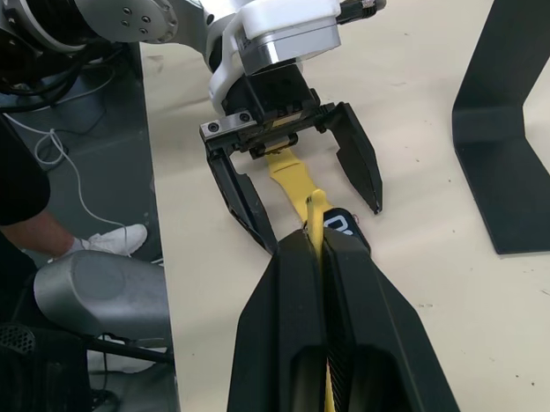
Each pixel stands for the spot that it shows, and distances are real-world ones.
What is the Euclidean distance between the point at column 65, row 259 and the point at column 140, row 371? Say it as you would aloud.
twenty-five inches
How far from the point at column 397, row 274 is the point at column 248, row 84? Say it as you would aloud.
six inches
What's the camera depth reading for the point at column 85, row 266? Say it as you would aloud.
fourteen inches
What's the depth to the point at column 248, row 84? Say it as you would aloud.
eight inches
Figure out whether the point at column 387, row 104 or the point at column 397, row 274 is nearer the camera.
the point at column 397, row 274
From where this photo was taken, how far away is the point at column 65, row 259? Say it as you would aloud.
fourteen inches
delta depth the point at column 140, row 371 vs the point at column 284, row 108? Say it as you would aloud.
twenty-five inches
